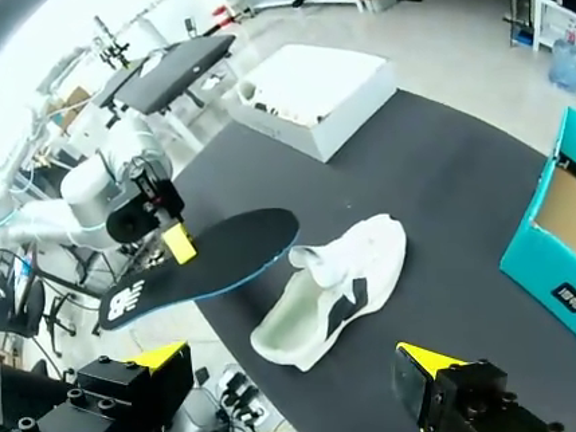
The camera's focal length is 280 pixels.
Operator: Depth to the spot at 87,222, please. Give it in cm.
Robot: 42.4
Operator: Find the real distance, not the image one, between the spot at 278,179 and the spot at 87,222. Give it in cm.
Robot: 41.1
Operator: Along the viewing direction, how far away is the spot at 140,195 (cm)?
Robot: 32.9
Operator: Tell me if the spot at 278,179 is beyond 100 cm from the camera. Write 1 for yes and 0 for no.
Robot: 0
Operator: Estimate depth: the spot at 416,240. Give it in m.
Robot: 0.443
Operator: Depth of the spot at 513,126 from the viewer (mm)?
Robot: 1268
